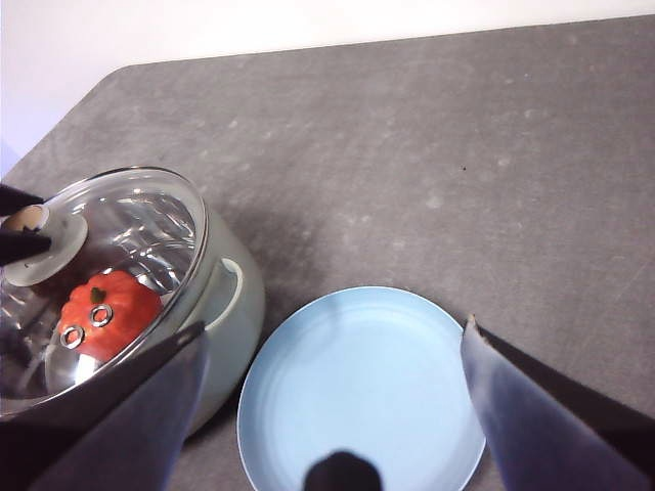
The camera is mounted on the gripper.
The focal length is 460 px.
The vertical direction in the picture that takes the pumpkin to the lid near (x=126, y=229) is up.
Vertical direction in the photo, the blue plate near (x=358, y=375) to the lid: up.
Moving the lid over to the blue plate near (x=358, y=375) requires a horizontal shift in the frame to the right.
Increasing the gripper's distance from the pumpkin requires a lateral move to the right.
